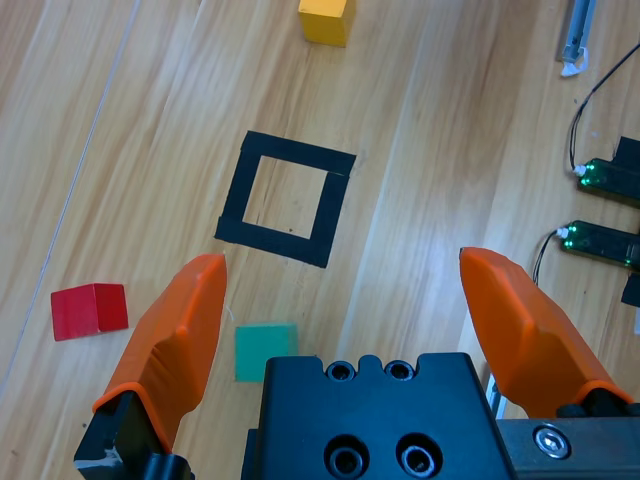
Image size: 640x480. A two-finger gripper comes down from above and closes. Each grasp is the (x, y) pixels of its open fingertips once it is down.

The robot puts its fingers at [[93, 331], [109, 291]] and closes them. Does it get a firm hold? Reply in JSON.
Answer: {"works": false, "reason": "too_narrow"}

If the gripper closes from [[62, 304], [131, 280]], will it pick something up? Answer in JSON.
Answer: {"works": true}

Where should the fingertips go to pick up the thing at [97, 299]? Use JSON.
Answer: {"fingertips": [[85, 356], [117, 267]]}

